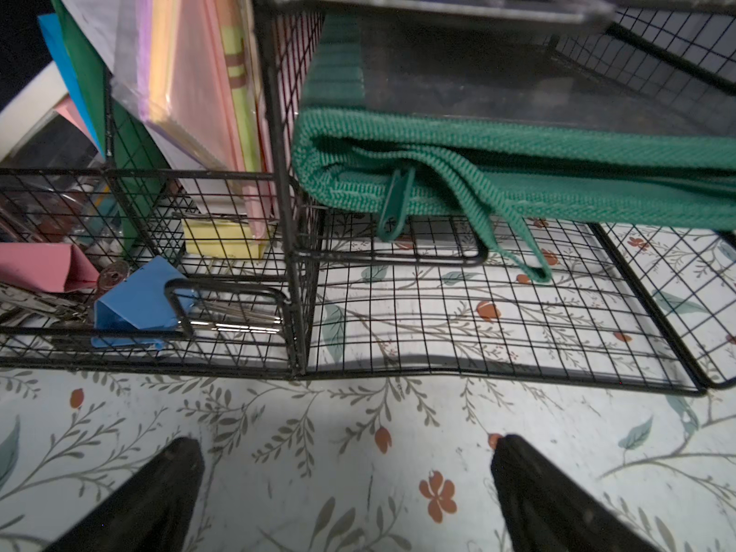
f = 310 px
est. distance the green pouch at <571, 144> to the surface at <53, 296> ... 23.3 cm
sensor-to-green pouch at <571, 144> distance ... 9.8 cm
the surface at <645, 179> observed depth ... 11.1 cm
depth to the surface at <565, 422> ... 16.7 cm
